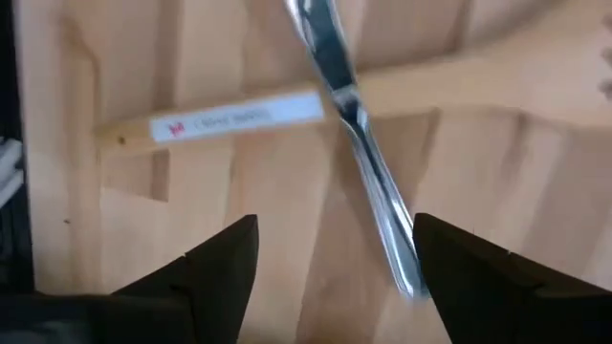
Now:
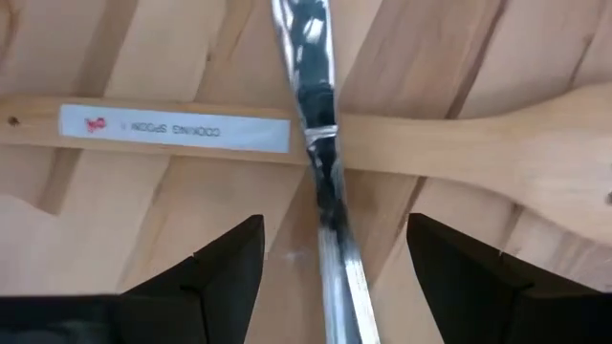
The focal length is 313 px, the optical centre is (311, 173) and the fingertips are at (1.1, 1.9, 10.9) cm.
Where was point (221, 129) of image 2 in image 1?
[268, 109]
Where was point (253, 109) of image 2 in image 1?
[288, 86]
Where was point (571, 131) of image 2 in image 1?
[561, 40]
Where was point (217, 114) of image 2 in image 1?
[262, 98]
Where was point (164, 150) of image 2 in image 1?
[229, 135]
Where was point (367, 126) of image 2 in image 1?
[383, 78]
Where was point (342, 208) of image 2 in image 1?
[375, 150]
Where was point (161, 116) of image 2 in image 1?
[221, 111]
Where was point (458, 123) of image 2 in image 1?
[458, 57]
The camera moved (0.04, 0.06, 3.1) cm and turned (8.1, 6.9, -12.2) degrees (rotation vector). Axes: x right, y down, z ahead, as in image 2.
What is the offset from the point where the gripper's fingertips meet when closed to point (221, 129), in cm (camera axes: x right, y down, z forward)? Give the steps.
Match in image 1: (268, 109)
Lens distortion: small
With the camera's turn undone = (268, 109) rotated by (-8.1, -6.9, 12.2) degrees = (240, 141)
Parallax in x = 240 - 221 = 19 px
Pixels from centre = 240 - 311 = -71 px
Depth = (focal length * move right - pixels from centre * move ahead) / parallax = (313 * 0.04 - (-71) * 3.1) / 19 = (12.52 - (-220.1)) / 19 = 232.62 / 19 = 12.2 cm
Right of the camera = (x - centre x) * depth / focal length = (221 - 311) * 12.2 / 313 = -3.5 cm
Down from the camera = (y - centre y) * depth / focal length = (129 - 173) * 12.2 / 313 = -1.7 cm
Offset = (right, down, depth) - fingertips = (-3.5, -1.7, 12.2) - (1.1, 1.9, 10.9) = (-4.6, -3.6, 1.3) cm
If I closed now, would that point be between the fingertips? no
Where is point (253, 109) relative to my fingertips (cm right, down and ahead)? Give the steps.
Match in image 1: (288, 86)
Lens distortion: small
With the camera's turn undone = (288, 86) rotated by (-8.1, -6.9, 12.2) degrees = (265, 124)
Parallax in y = 124 - 109 = 15 px
Pixels from centre = 124 - 173 = -49 px
Depth = (focal length * move down - pixels from centre * move ahead) / parallax = (313 * 0.06 - (-49) * 3.1) / 15 = (18.78 - (-151.9)) / 15 = 170.68 / 15 = 11.4 cm
Right of the camera = (x - centre x) * depth / focal length = (253 - 311) * 11.4 / 313 = -2.1 cm
Down from the camera = (y - centre y) * depth / focal length = (109 - 173) * 11.4 / 313 = -2.3 cm
Offset = (right, down, depth) - fingertips = (-2.1, -2.3, 11.4) - (1.1, 1.9, 10.9) = (-3.2, -4.2, 0.5) cm
If I closed now, would that point be between the fingertips? no
